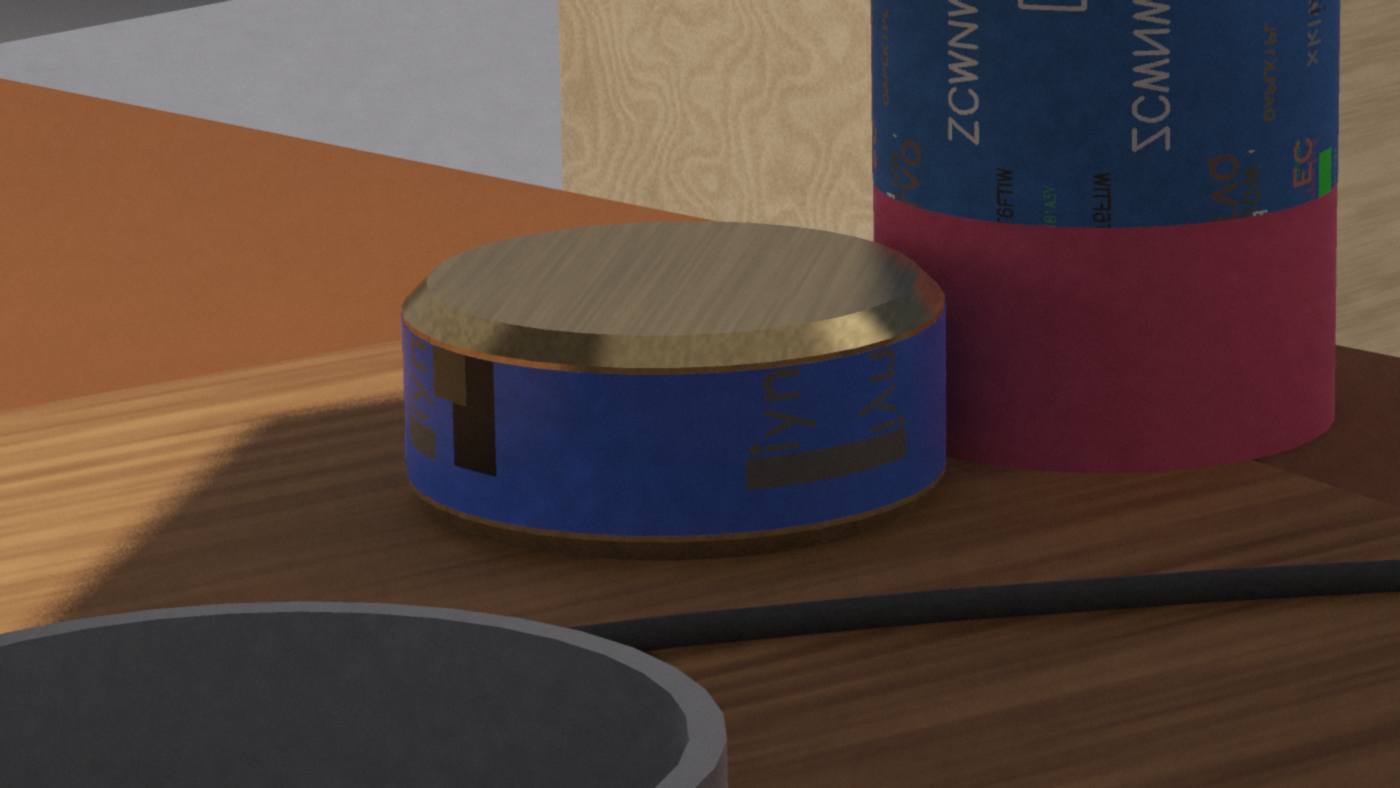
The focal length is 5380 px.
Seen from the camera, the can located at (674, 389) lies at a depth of 80.1 centimetres.
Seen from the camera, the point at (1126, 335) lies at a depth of 84.9 centimetres.
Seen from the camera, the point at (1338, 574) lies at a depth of 78.5 centimetres.
